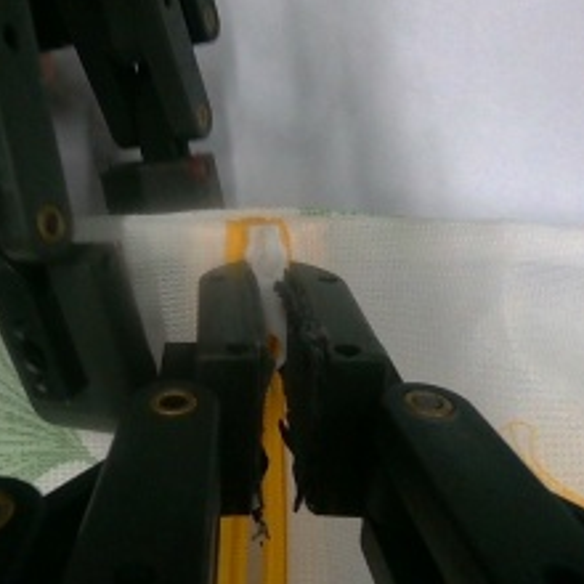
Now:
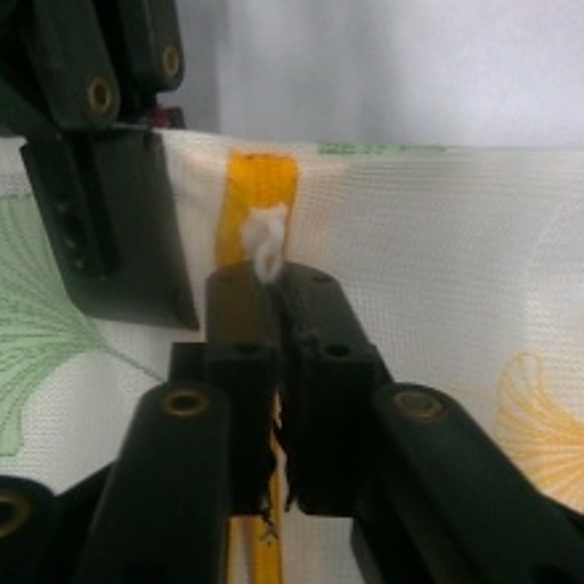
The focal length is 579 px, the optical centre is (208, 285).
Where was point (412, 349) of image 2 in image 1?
hidden
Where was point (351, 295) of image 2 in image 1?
hidden
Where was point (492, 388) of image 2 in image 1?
hidden
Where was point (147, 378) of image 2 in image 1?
hidden
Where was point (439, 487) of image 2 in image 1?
on the gripper
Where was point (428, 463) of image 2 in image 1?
on the gripper
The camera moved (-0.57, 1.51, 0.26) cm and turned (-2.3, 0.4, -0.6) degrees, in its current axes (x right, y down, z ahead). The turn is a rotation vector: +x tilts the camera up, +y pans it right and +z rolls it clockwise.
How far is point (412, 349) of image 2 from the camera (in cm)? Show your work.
Same point in image 1: hidden, so can't triangulate
Depth ≈ 14.1 cm
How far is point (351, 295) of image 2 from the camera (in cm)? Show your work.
Same point in image 1: hidden, so can't triangulate
Depth ≈ 14.2 cm
